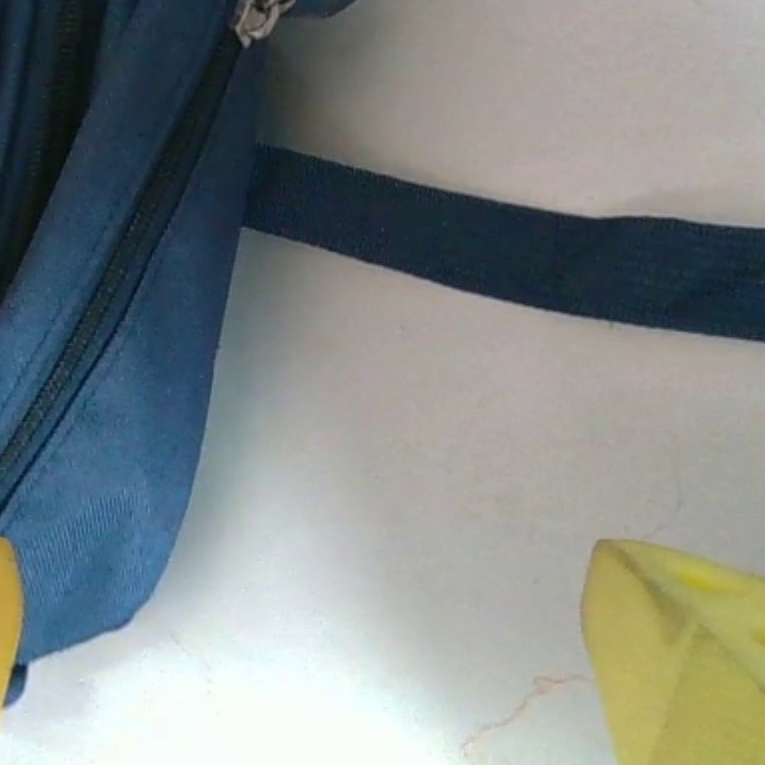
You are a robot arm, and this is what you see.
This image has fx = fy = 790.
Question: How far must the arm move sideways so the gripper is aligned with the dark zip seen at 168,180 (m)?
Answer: 0.028 left

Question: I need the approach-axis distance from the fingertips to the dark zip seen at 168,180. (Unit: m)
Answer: 0.091

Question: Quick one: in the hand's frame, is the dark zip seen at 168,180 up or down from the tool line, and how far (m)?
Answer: 0.020 up

